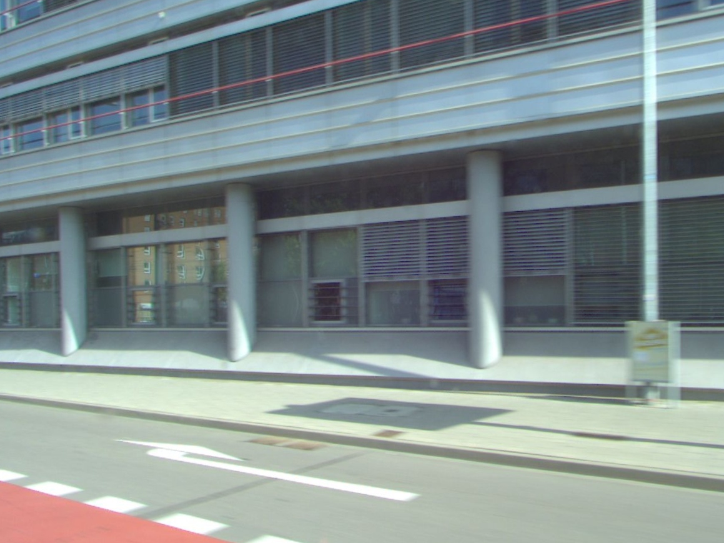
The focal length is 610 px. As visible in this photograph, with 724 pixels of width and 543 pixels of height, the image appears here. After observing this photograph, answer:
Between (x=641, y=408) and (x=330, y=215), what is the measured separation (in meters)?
7.68

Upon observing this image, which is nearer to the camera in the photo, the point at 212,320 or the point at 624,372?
the point at 624,372

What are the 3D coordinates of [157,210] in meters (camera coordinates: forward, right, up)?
(17.06, -5.41, 1.51)

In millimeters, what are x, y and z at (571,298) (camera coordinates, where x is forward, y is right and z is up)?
(11155, 3911, -484)

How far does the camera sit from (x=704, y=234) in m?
10.3

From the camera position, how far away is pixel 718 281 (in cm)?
1005

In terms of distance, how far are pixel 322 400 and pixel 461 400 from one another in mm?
2475

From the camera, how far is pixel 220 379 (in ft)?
46.6

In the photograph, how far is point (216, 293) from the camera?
52.1 feet

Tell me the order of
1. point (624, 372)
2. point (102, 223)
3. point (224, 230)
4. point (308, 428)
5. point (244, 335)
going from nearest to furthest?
point (308, 428) → point (624, 372) → point (244, 335) → point (224, 230) → point (102, 223)

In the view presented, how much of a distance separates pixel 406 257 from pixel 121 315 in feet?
29.6

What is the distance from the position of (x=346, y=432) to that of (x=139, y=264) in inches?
449

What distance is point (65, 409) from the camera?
1140 centimetres

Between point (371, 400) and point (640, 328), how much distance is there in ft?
15.0

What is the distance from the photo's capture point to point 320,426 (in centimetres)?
854

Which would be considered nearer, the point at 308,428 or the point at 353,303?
the point at 308,428

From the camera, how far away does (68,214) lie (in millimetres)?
17574

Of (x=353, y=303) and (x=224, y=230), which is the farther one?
(x=224, y=230)

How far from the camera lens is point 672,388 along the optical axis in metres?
9.27

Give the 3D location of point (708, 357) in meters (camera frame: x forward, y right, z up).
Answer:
(9.58, 5.70, -1.35)

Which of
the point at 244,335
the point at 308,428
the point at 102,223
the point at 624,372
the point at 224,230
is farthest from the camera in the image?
the point at 102,223

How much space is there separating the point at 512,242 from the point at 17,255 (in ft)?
52.2

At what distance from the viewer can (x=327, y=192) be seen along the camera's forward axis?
1426 centimetres
